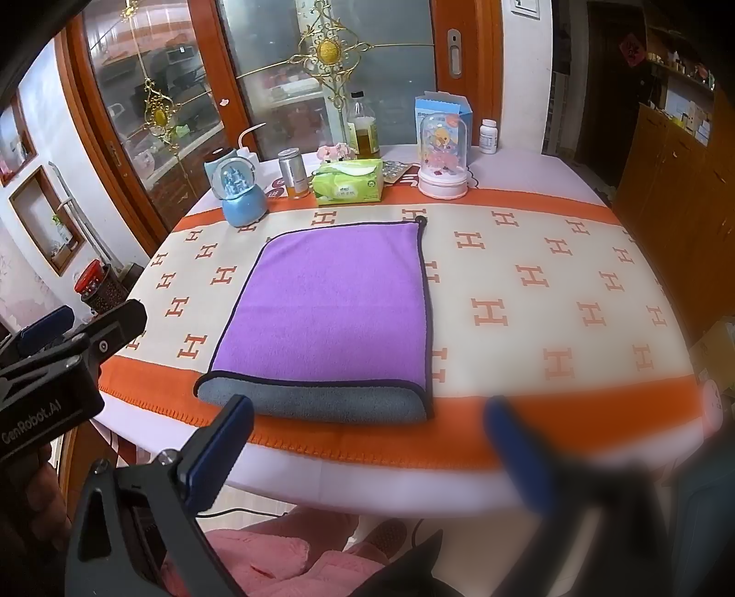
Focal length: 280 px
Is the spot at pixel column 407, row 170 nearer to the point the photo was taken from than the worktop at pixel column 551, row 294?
no
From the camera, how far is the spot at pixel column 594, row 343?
I'd estimate 30.0 cm.
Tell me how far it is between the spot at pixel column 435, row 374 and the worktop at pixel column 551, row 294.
Somewhere around 22.6 cm.
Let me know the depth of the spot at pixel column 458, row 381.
Maybe 30.5 cm.
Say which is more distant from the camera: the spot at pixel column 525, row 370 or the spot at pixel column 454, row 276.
Probably the spot at pixel column 454, row 276.
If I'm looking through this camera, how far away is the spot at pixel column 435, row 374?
31.4 cm or so.
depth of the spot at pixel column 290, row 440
Estimated at 28.6 cm.
